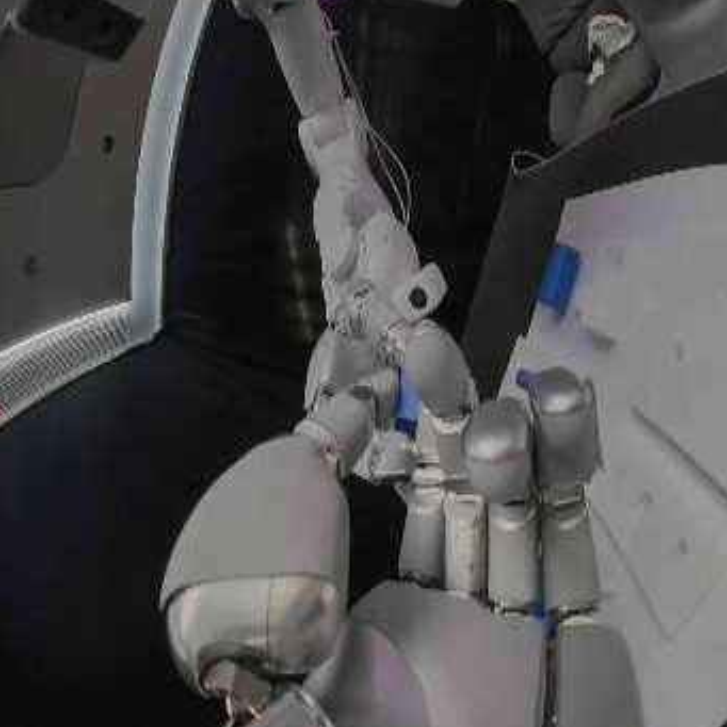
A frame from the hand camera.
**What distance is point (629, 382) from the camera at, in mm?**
158 mm

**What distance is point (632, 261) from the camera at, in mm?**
164 mm

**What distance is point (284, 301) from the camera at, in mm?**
1246 mm

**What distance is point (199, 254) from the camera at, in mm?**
1324 mm

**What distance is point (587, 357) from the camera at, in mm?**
219 mm

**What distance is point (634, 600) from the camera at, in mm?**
100 mm

